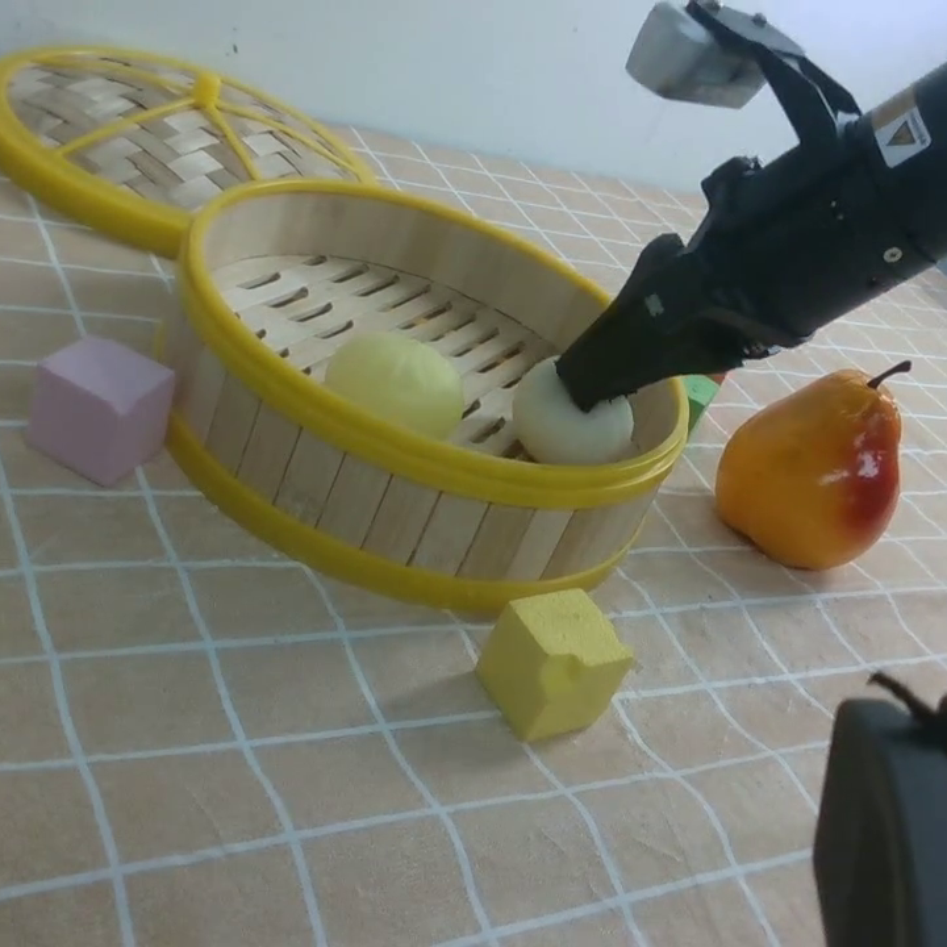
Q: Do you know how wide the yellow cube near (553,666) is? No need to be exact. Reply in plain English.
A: Just about 2 inches.
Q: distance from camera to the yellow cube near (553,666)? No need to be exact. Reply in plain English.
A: Maybe 15 inches.
